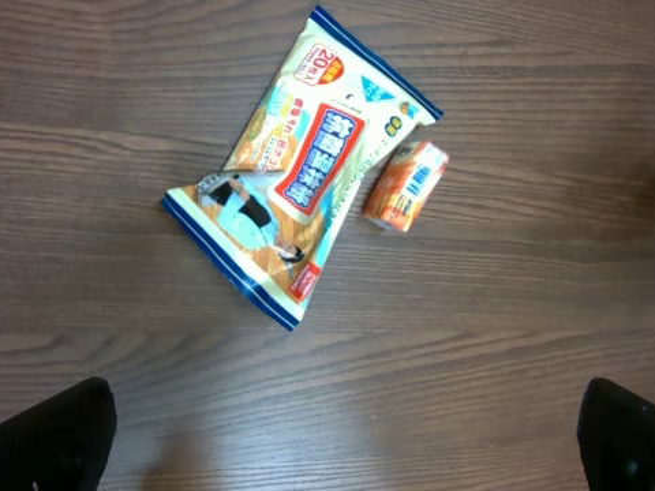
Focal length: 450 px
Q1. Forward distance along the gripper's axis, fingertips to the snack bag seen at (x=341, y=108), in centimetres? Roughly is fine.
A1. 30

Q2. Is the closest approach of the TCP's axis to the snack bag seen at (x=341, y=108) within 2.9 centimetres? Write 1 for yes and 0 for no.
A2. 1

